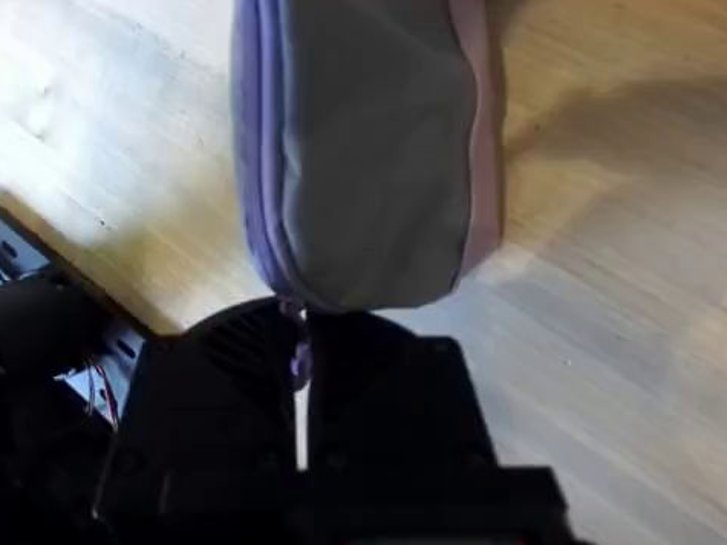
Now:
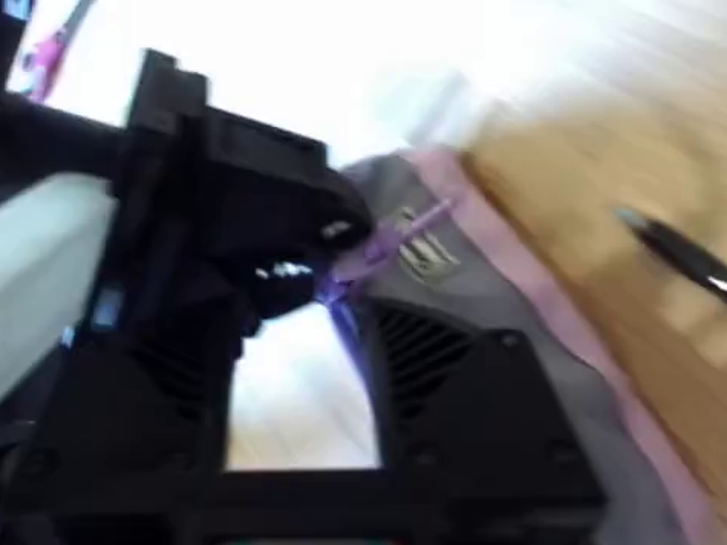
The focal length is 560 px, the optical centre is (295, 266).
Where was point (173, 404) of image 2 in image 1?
on the gripper
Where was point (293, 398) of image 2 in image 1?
[200, 143]
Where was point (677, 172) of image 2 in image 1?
out of view
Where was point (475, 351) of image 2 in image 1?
on the gripper
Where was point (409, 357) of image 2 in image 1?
on the gripper
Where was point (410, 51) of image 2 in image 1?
out of view
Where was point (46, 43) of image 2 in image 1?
out of view
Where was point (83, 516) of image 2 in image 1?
on the gripper
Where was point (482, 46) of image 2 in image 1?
out of view
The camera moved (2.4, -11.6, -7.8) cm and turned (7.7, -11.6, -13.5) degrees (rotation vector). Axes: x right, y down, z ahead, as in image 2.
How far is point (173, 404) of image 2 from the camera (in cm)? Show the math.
Match in image 1: it moves with the camera, so can't triangulate
Estimated depth ≈ 12.8 cm
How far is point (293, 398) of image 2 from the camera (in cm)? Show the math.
Match in image 1: (200, 143)
Lens distortion: small
Without the rotation = (200, 143) rotated by (-7.7, 11.6, 13.5) degrees = (336, 215)
Parallax in y = 215 - 398 = -183 px
Pixels from centre = 215 - 266 = -51 px
Depth = (focal length · move down - pixels from centre · move ahead) / parallax = (560 · (-11.6) - (-51) · (-7.8)) / (-183) = (-6496 - 397.8) / (-183) = -6893.8 / (-183) = 37.7 cm
